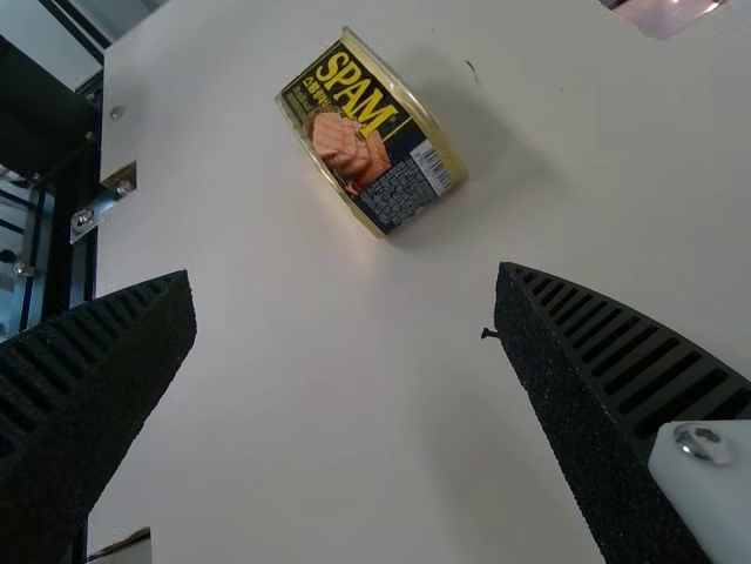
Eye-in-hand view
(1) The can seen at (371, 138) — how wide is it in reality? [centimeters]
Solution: 4.8 centimeters
